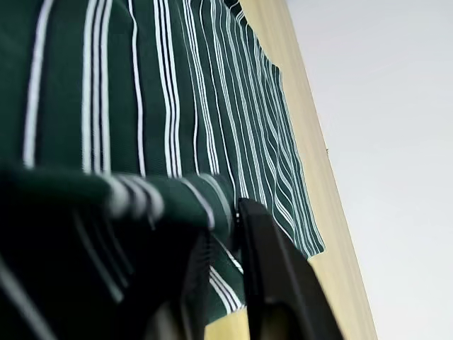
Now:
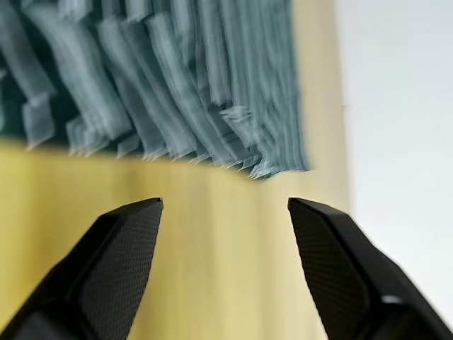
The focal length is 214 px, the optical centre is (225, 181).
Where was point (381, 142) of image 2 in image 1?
[364, 191]
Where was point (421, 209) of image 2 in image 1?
[424, 257]
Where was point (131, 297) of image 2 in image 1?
on the gripper
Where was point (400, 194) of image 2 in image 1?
[399, 243]
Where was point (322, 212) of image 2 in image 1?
on the gripper
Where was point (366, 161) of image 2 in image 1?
[354, 212]
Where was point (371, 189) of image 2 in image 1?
[368, 241]
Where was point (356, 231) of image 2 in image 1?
on the gripper
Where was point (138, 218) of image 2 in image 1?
on the gripper
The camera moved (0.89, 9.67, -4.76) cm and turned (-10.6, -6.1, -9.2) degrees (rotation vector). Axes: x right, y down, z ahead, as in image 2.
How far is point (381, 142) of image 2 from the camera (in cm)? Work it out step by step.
In image 1: (364, 191)
Lens distortion: small
With the camera's turn undone = (364, 191) rotated by (10.6, 6.1, 9.2) degrees = (398, 176)
Shift in y = 176 - 142 = 34 px
Pixels from centre = 176 - 181 = -5 px
Depth = (focal length * move down - pixels from centre * move ahead) / shift = (214 * 9.67 - (-5) * (-4.76)) / 34 = (2069.38 - 23.8) / 34 = 2045.58 / 34 = 60.2 cm
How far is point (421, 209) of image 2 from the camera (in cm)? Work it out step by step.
In image 1: (424, 257)
Lens distortion: small
With the camera's turn undone = (424, 257) rotated by (10.6, 6.1, 9.2) degrees = (443, 254)
Shift in y = 254 - 209 = 45 px
Pixels from centre = 254 - 181 = 73 px
Depth = (focal length * move down - pixels from centre * move ahead) / shift = (214 * 9.67 - 73 * (-4.76)) / 45 = (2069.38 - (-347.48)) / 45 = 2416.86 / 45 = 53.7 cm
